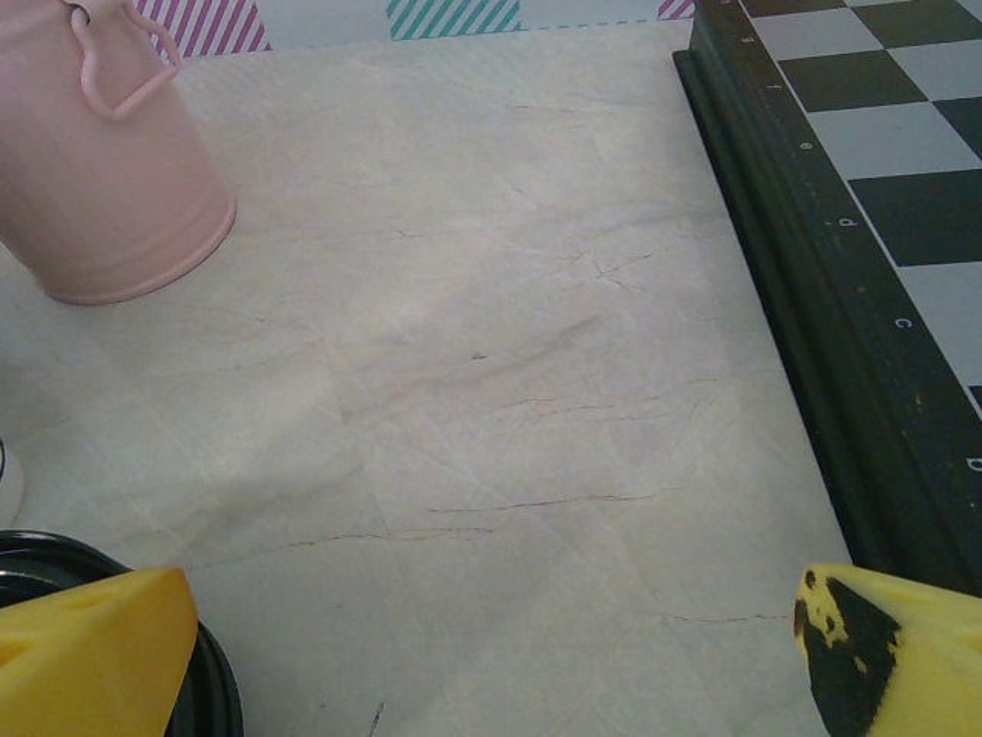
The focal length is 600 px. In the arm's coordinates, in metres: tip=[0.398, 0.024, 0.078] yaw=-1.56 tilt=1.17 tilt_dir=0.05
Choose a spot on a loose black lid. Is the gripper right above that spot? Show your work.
Loose black lid: pixel (46, 558)
Spot straight below the gripper: (518, 699)
Error right in the picture ≈ -0.091 m
Error up in the picture ≈ 0.016 m
Picture right, in the arm's axes = (cos(yaw), sin(yaw)) = (cos(-1.56), sin(-1.56)) = (0.011, -1.000)
Picture up, in the arm's axes = (-sin(yaw), cos(yaw)) = (1.000, 0.011)
Move = error right * picture right + error up * picture up = -0.091 * (0.011, -1.000) + 0.016 * (1.000, 0.011) = (0.015, 0.091) m
New position = tip + move = (0.398, 0.024) + (0.015, 0.091) = (0.413, 0.115) m
Length of the move = sqrt(0.015^2 + 0.091^2) = 0.092 m
Lined up (within 0.02 m)? 0.092 >= 0.02, so no
